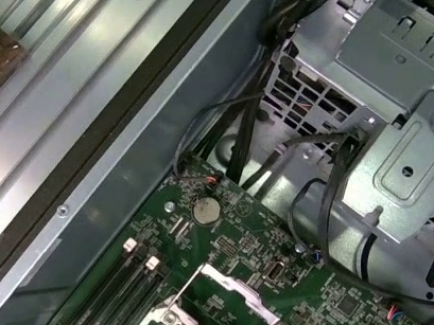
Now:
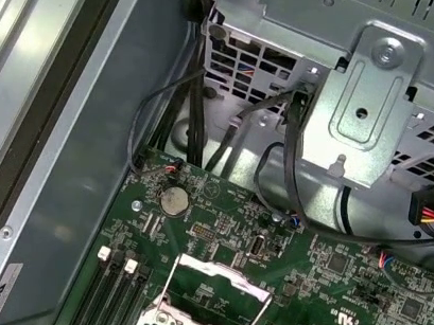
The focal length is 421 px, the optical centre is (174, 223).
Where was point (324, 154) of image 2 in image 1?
[363, 201]
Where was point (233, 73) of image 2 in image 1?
[291, 103]
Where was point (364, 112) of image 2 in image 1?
[410, 171]
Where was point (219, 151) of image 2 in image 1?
[258, 173]
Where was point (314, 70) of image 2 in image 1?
[371, 120]
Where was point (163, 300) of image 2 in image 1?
[175, 302]
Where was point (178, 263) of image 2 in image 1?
[200, 271]
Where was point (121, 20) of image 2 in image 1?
[211, 40]
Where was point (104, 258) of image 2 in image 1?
[129, 250]
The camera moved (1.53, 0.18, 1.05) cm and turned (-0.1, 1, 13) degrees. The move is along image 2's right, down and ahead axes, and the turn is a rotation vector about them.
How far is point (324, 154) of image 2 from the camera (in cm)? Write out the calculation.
Same point in image 1: (363, 201)
Lens distortion: small
With the camera's turn undone = (363, 201) rotated by (0.1, -1, -13) degrees = (345, 160)
Shift in x = 345 - 324 = 21 px
Pixels from centre = 345 - 174 = 171 px
Depth = (focal length × move right - pixels from centre × move ahead) / shift = (421 × 1.53 - 171 × 1.05) / 21 = (644.13 - 179.55) / 21 = 464.58 / 21 = 22.1 cm
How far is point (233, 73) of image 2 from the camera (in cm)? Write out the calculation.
Same point in image 1: (291, 103)
Lens distortion: small
With the camera's turn undone = (291, 103) rotated by (0.1, -1, -13) degrees = (253, 80)
Shift in x = 253 - 233 = 20 px
Pixels from centre = 253 - 174 = 79 px
Depth = (focal length × move right - pixels from centre × move ahead) / shift = (421 × 1.53 - 79 × 1.05) / 20 = (644.13 - 82.95) / 20 = 561.18 / 20 = 28.1 cm
